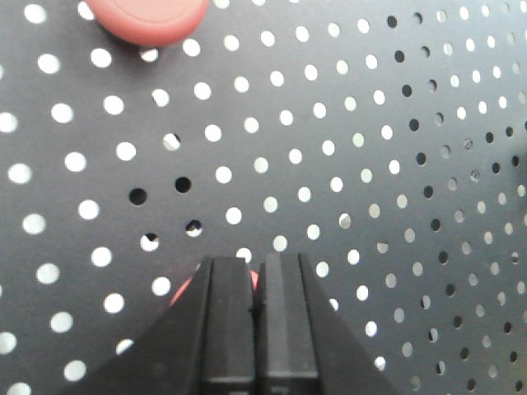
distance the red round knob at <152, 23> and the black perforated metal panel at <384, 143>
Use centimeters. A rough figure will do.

11

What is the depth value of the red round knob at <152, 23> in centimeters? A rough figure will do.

13

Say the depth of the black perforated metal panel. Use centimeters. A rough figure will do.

19

